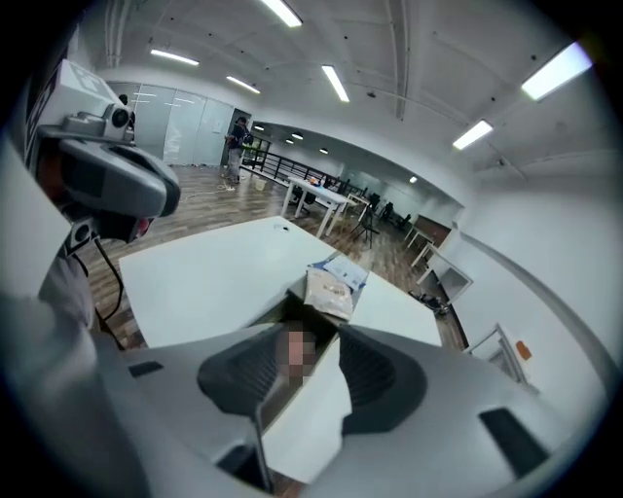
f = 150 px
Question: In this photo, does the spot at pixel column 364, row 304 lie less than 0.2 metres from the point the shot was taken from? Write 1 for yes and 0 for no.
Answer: 0

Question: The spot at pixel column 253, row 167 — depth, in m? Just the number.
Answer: 5.16

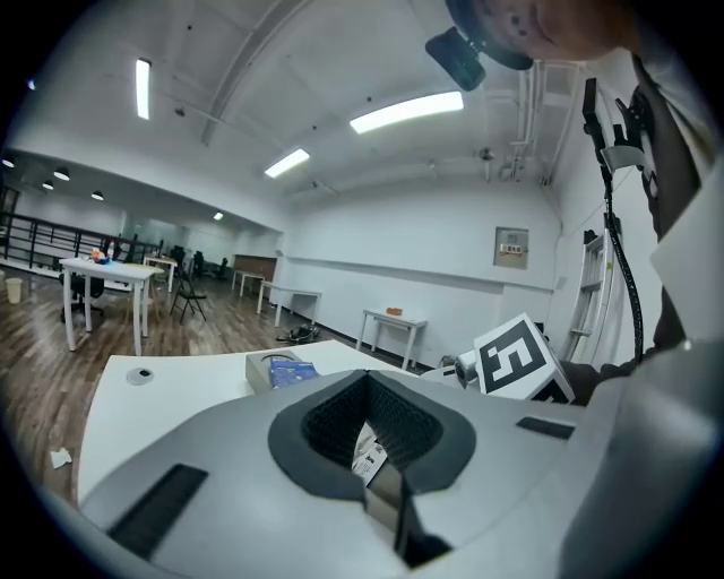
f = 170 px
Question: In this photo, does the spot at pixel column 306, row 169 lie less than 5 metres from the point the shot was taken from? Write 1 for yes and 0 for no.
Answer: 1

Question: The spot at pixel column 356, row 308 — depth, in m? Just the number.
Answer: 3.17

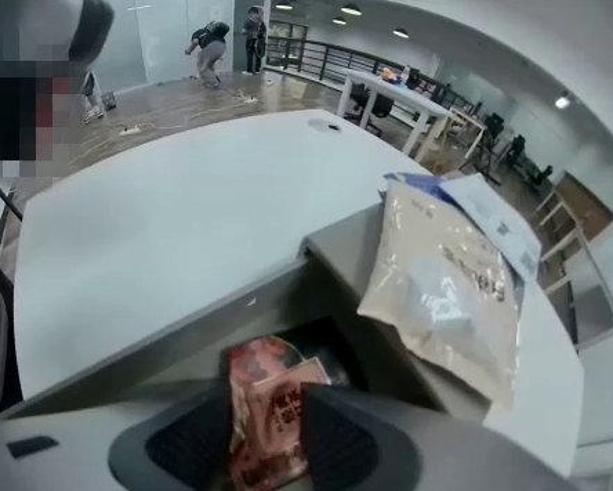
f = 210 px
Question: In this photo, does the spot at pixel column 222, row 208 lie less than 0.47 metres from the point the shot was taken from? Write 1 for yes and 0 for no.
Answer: 1

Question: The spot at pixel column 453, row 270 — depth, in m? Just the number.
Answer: 0.08

